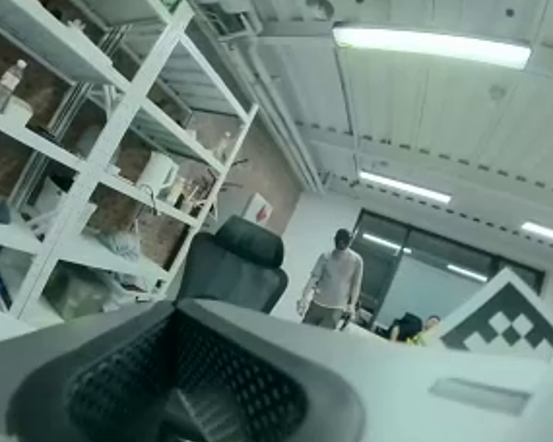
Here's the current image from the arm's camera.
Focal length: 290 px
> Can you see whether the spot at (136, 37) or the spot at (204, 12) is farther from the camera?
The spot at (204, 12).
> I'm wondering how far the spot at (336, 10) is from the spot at (204, 12).
It comes to 102 cm.
> Is the spot at (336, 10) more distant from the camera than 300 cm? Yes or no?
no
> Which object, the spot at (416, 66) or the spot at (177, 142), has more distance to the camera?
The spot at (416, 66) sits farther back.
> Which is nearer to the camera, would you say: the spot at (255, 41) or the spot at (26, 301)?
That would be the spot at (26, 301).
> Compute the norm of the vector from the spot at (255, 41) to the spot at (136, 37).
Around 105 cm.
> Measure how far the spot at (416, 66) and the spot at (26, 301) are from each other.
Somewhere around 308 cm.
